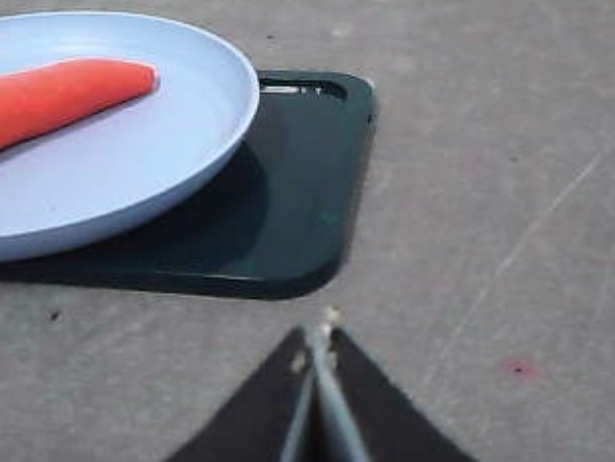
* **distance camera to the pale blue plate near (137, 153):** 39.3 cm.
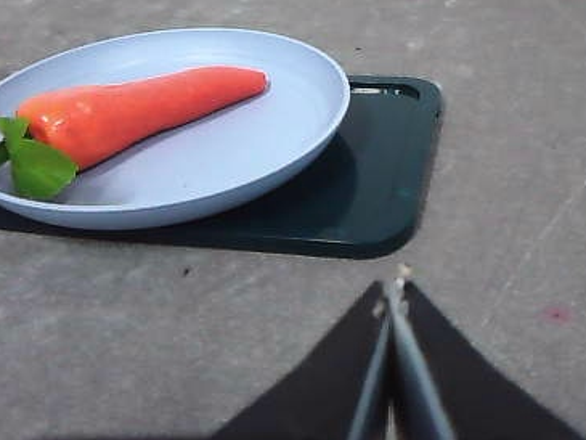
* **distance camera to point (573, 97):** 42.1 cm.
